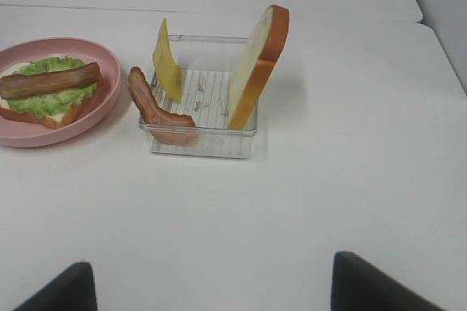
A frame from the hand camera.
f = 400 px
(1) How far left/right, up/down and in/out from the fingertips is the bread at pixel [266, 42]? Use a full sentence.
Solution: The displacement from the fingertips to the bread at pixel [266, 42] in the end-effector frame is 67 mm right, 55 mm up and 337 mm forward.
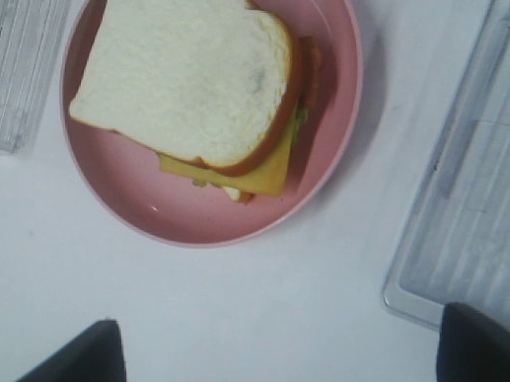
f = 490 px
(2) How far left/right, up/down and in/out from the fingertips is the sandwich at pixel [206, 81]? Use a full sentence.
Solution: The displacement from the fingertips to the sandwich at pixel [206, 81] in the end-effector frame is 33 mm left, 44 mm up and 194 mm forward.
